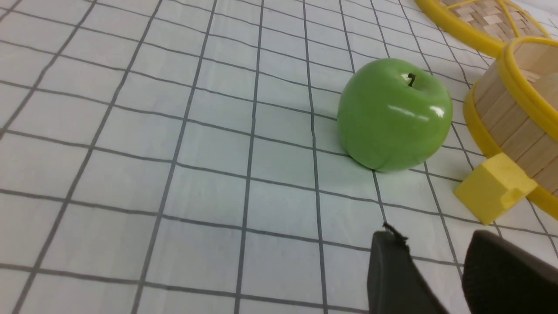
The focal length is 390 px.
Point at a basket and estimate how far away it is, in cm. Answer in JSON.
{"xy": [510, 107], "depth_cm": 33.6}
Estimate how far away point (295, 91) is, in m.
0.34
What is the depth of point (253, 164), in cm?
26.6
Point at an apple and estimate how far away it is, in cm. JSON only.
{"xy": [396, 107], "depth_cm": 25.3}
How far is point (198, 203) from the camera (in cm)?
23.2
